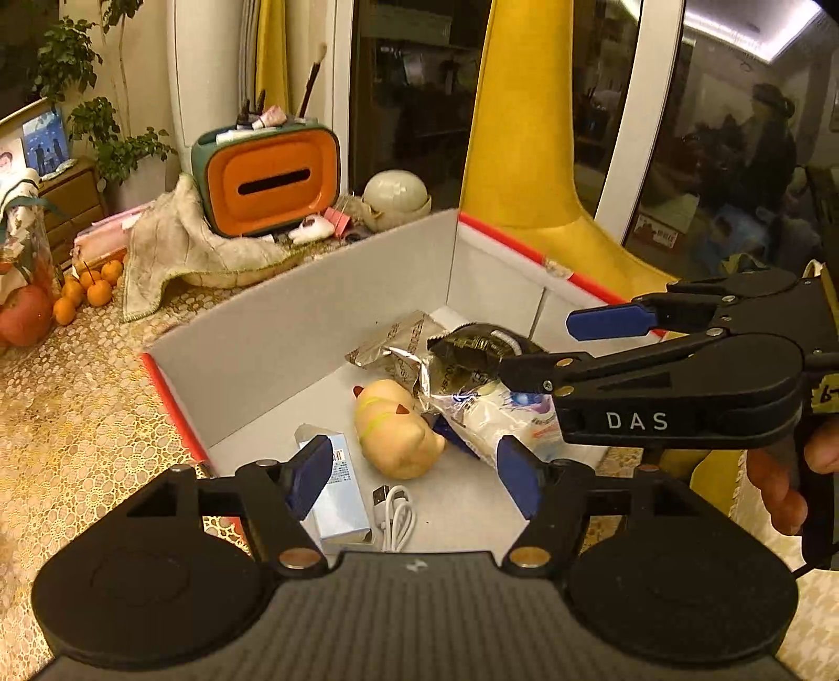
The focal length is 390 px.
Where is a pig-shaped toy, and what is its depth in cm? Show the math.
Position in the image: (396, 435)
Endpoints: (362, 451), (417, 410)
Size in pixels = sqrt((417 - 362)^2 + (451 - 410)^2) = 69 px
True size: about 4.5 cm
Depth = focal length * true size / size in pixels = 390 * 4.5 / 69 = 25.4 cm
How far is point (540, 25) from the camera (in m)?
0.37
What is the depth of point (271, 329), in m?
0.26
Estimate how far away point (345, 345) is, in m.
0.33
